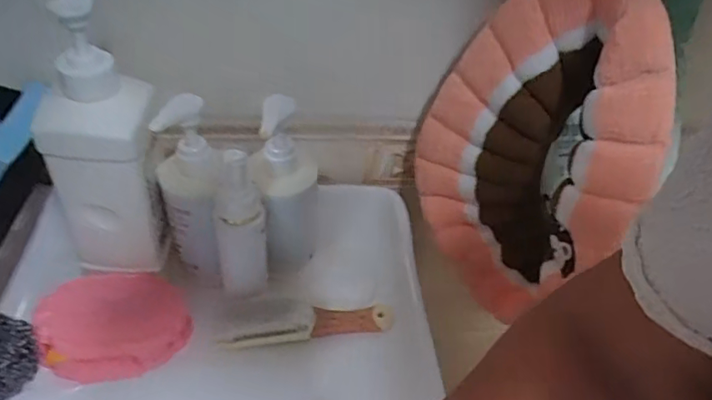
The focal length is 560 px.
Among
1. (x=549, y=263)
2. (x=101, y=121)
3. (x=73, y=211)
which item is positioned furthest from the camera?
(x=549, y=263)

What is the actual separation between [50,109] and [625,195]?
0.46m

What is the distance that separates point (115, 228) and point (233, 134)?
0.16 meters

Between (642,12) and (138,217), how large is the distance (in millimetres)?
427

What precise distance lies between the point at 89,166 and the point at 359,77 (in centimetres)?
26.4

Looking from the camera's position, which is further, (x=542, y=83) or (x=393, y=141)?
(x=393, y=141)

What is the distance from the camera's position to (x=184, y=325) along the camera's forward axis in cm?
50.3

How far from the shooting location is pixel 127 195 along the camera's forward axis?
46.5 centimetres

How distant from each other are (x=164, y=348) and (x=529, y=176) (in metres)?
0.38

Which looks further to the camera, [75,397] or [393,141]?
[393,141]

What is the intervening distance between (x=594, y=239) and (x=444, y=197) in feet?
0.55

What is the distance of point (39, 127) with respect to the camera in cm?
41.5

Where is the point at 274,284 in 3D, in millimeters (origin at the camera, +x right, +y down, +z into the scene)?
(-82, 86, 563)

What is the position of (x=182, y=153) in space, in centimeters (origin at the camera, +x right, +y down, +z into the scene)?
(-15.1, -4.0, 48.3)

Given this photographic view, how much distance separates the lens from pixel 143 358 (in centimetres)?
48.0

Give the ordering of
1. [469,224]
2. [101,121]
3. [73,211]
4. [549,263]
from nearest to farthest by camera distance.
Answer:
1. [101,121]
2. [73,211]
3. [549,263]
4. [469,224]

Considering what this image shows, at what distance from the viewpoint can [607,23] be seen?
40.9cm

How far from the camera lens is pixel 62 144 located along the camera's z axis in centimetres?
41.9

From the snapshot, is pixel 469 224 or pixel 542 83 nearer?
pixel 542 83

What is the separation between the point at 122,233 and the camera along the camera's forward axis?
494 millimetres

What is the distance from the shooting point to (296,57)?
54.9cm

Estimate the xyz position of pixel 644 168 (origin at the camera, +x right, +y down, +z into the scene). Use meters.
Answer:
(0.226, -0.024, 0.437)

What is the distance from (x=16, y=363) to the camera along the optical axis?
0.46 metres
